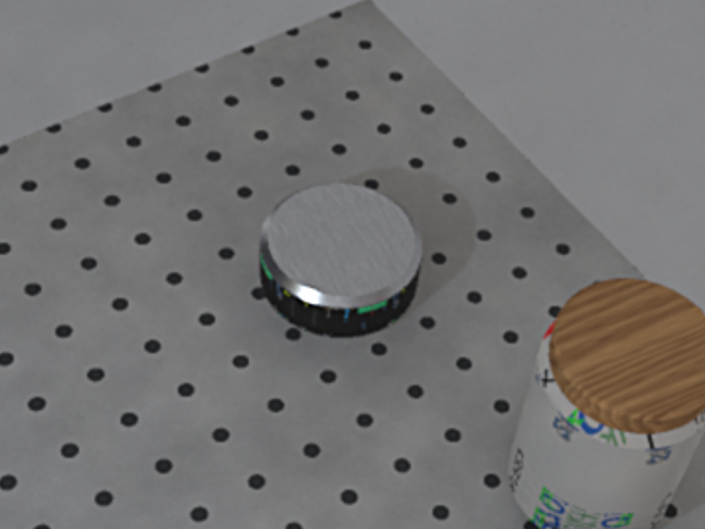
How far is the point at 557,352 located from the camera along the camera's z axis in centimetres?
58.8

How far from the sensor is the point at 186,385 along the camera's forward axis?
70.9cm

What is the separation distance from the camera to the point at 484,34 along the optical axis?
2.067 m

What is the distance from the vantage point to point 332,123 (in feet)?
2.729

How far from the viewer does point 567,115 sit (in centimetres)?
197.2

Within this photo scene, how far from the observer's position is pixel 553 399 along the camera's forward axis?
1.950 ft

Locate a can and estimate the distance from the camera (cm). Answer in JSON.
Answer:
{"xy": [340, 261], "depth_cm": 72.1}

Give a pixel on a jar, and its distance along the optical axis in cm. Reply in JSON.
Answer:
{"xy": [615, 411], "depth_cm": 57.1}

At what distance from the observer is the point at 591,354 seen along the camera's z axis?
23.14 inches
